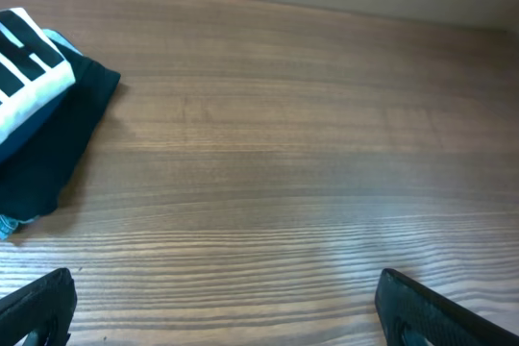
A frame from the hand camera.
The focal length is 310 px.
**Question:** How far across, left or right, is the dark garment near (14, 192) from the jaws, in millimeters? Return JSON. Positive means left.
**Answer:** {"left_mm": 218}

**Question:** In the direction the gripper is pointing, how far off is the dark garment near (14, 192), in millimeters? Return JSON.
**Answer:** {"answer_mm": 204}

